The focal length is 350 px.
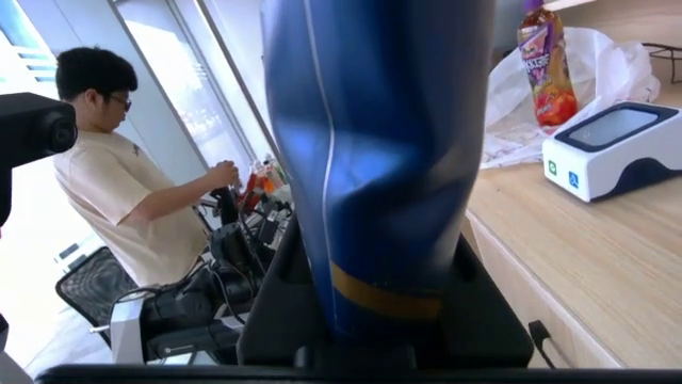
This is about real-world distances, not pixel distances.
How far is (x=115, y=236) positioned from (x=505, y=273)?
4.124 feet

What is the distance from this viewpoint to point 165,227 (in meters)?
1.313

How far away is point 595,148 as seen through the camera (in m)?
0.384

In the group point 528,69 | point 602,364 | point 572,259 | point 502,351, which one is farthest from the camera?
point 528,69

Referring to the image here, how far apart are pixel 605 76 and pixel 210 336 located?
0.764 m

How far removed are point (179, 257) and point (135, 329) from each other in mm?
765

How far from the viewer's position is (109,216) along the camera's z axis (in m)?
1.173

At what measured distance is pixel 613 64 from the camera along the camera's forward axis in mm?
532

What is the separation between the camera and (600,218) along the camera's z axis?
0.373 metres

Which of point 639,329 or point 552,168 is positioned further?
point 552,168

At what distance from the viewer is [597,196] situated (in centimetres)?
39.2

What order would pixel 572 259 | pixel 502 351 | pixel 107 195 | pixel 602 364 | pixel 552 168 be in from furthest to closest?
pixel 107 195, pixel 552 168, pixel 572 259, pixel 602 364, pixel 502 351

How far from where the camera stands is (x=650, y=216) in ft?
1.133

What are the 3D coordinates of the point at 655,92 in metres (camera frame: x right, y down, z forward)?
(0.470, -0.149, 0.525)

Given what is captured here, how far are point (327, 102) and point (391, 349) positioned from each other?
0.045 m

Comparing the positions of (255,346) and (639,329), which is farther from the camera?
(639,329)

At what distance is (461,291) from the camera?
0.077 meters

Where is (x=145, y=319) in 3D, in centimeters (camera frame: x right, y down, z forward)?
(-35.1, 22.9, 62.3)

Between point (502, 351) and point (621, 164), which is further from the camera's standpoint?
point (621, 164)

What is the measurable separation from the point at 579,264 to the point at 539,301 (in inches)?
2.03

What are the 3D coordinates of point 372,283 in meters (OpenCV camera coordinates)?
(0.005, 0.015, 0.059)

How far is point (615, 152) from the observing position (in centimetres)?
37.3

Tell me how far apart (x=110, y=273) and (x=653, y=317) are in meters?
2.323
